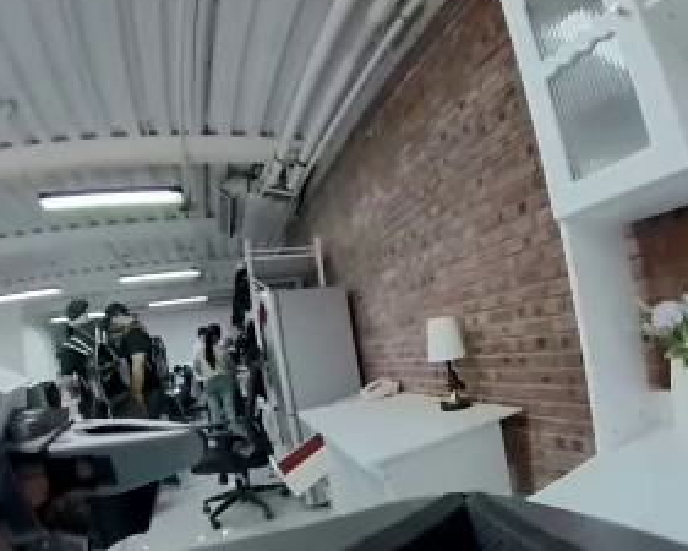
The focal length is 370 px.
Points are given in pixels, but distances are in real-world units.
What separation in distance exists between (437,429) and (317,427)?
2.150 feet

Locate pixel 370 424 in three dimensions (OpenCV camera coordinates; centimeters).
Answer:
(8.9, 61.2, 146.8)

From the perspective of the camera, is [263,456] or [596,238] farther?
[263,456]

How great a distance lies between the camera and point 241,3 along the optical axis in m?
1.890

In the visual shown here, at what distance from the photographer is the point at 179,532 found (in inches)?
88.43

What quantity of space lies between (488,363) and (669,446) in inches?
34.37

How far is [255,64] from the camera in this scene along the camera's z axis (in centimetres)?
238.7

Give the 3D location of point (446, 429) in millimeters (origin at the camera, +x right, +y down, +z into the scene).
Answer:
(326, 523, 1149)

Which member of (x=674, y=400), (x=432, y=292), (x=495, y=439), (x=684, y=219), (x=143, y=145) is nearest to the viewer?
(x=674, y=400)

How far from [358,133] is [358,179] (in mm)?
316

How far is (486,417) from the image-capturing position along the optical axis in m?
1.173

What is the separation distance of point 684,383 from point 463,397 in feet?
3.145

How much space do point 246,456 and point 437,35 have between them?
2.728 metres

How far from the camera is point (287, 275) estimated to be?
136.51 inches

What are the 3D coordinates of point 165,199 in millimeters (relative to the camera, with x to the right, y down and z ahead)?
(-1559, -655, 3284)

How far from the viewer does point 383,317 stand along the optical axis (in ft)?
7.534

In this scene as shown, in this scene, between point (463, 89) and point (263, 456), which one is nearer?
point (463, 89)

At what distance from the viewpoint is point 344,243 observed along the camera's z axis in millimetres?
2860

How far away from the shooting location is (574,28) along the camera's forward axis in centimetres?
58.2

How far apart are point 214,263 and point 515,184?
190.80 inches

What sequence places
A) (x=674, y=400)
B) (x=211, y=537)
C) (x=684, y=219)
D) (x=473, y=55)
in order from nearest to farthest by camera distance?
(x=674, y=400), (x=684, y=219), (x=473, y=55), (x=211, y=537)

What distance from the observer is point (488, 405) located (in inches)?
52.03

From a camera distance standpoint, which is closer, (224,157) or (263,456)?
(263,456)
